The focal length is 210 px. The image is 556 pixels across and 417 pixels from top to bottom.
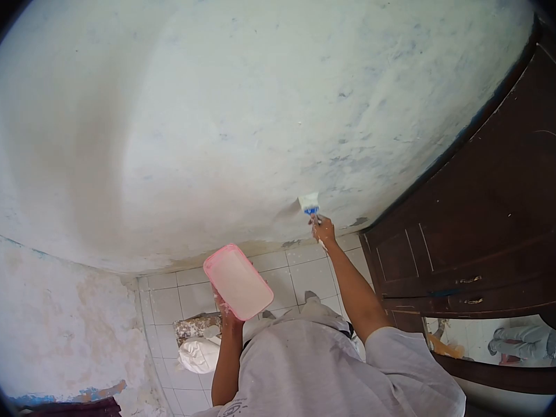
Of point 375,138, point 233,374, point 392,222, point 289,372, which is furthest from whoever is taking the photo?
point 392,222

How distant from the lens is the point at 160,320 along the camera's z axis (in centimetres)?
140.0

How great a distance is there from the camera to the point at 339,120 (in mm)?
413

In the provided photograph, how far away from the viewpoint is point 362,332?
35.9cm

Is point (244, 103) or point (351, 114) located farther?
point (351, 114)

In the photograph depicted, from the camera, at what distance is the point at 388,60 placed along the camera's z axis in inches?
10.63

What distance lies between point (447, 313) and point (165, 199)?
120.6 centimetres

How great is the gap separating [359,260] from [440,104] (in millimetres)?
1352

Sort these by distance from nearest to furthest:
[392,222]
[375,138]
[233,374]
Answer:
[233,374], [375,138], [392,222]

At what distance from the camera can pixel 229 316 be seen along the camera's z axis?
0.498 m

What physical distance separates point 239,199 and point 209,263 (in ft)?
0.725

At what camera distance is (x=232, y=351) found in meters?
0.444

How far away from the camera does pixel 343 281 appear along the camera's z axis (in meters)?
0.509

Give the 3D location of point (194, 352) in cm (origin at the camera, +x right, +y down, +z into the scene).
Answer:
(-42.5, 71.8, 83.8)

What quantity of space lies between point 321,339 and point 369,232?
3.860ft

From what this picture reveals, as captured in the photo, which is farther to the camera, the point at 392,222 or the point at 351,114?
the point at 392,222

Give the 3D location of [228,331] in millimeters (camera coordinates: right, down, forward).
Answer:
(-131, 321, 483)

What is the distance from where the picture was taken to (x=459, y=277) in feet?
1.990

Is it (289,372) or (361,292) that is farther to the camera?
(361,292)

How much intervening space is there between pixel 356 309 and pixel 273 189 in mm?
410

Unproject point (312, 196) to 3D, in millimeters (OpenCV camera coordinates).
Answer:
(120, -43, 733)

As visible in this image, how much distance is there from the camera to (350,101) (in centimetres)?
36.1

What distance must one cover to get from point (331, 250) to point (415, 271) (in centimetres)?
67.6
